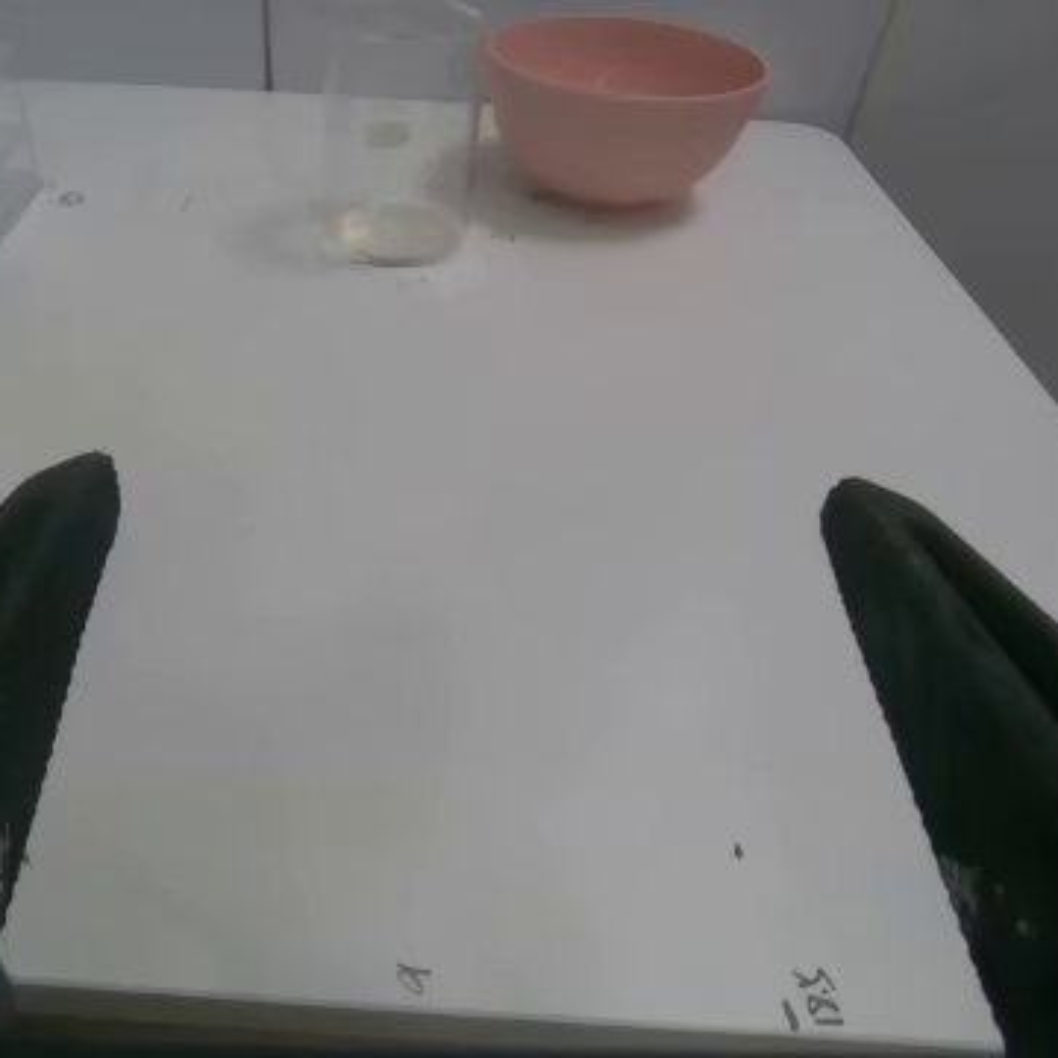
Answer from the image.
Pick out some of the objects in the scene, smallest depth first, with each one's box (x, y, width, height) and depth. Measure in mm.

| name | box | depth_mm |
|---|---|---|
| pink bowl | [485, 15, 285, 191] | 452 |
| clear glass beaker | [326, 0, 156, 264] | 459 |

